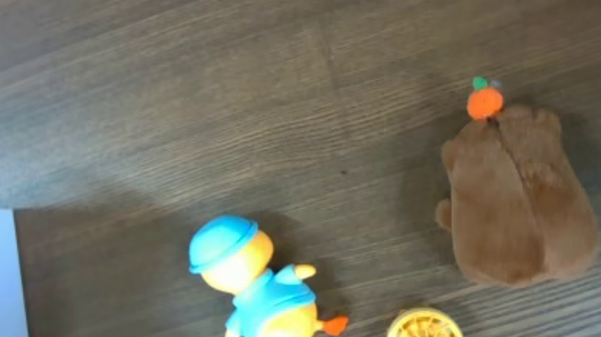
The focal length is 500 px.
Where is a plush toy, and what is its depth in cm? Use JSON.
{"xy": [517, 216], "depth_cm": 27.1}
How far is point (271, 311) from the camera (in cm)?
31.8
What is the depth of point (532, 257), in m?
0.274
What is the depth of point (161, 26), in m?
0.386
